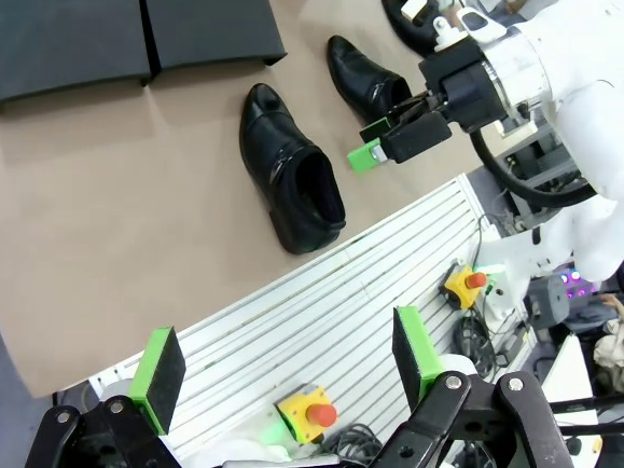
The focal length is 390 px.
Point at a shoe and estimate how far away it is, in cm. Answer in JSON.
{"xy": [292, 171], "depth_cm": 50.8}
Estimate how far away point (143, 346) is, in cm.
43.1
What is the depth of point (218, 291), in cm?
49.5
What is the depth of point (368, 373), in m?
0.716
